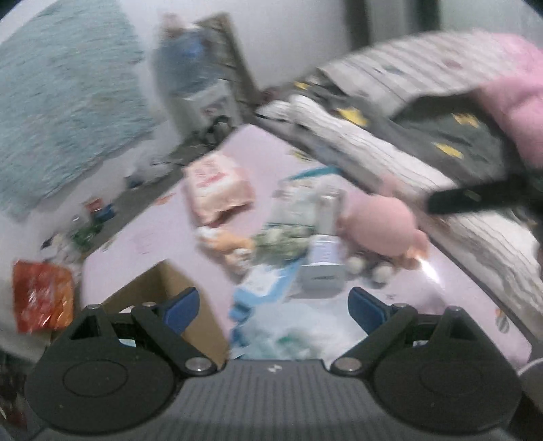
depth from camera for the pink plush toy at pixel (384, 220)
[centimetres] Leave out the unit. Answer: 31.2
